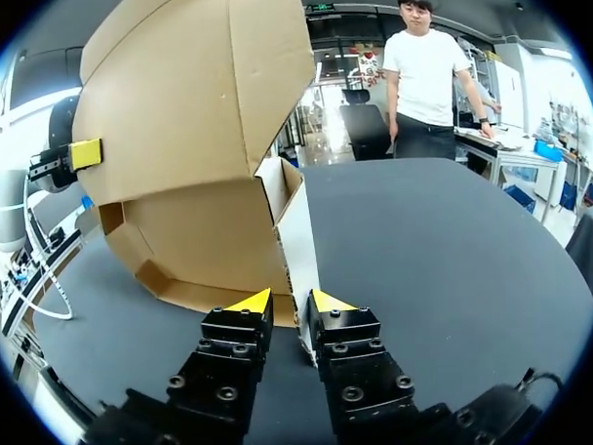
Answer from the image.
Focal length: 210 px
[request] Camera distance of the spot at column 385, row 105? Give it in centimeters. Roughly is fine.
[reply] 246 cm
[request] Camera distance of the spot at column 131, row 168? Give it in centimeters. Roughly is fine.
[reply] 11 cm
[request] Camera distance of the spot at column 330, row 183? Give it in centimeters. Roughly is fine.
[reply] 44 cm
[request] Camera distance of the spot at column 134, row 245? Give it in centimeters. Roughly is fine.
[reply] 21 cm
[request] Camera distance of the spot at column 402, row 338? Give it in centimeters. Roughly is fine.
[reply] 13 cm
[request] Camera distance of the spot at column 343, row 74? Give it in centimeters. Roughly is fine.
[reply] 250 cm
